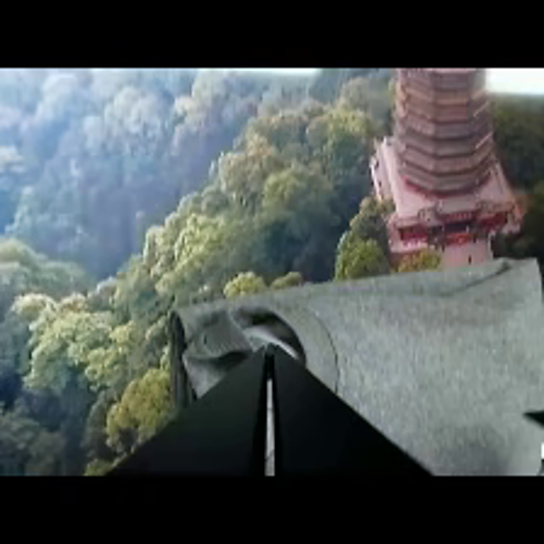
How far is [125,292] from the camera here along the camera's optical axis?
1.036 ft

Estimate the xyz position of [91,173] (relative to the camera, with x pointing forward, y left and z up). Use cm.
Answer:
(30.5, 8.5, 5.6)

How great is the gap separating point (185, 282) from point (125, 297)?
34 millimetres

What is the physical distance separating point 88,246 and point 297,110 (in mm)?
144

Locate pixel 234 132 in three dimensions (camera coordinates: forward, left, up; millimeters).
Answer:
(331, 11, 85)

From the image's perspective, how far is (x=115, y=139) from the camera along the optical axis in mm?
308

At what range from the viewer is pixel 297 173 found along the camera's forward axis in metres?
0.346

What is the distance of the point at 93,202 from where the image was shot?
307 mm

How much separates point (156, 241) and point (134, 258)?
0.050 feet

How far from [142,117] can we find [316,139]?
105mm

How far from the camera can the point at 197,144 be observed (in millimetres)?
324

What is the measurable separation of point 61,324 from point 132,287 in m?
0.041

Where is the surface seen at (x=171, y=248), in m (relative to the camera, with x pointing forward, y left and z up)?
(0.323, 0.046, 0.018)

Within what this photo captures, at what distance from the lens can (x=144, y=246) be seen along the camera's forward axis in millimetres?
318

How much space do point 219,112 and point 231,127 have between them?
0.41 inches

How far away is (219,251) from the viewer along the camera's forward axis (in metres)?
0.333

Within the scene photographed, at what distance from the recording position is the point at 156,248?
0.320 meters

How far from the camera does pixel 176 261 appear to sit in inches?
12.75
